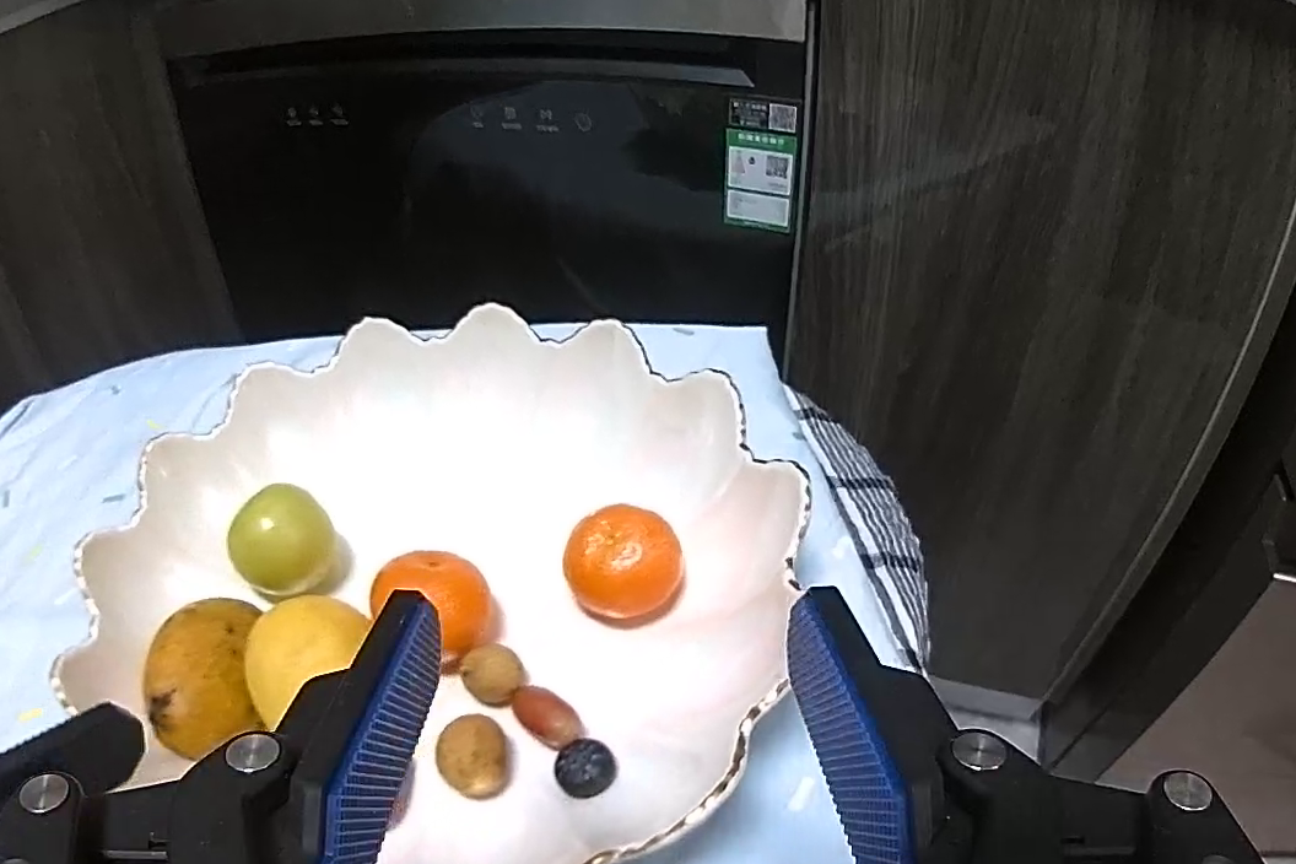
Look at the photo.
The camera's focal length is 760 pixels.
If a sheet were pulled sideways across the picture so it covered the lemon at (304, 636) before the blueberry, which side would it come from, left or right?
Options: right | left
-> left
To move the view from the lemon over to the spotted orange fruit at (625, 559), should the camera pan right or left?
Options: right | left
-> right
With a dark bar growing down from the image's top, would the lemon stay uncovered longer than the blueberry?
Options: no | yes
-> no
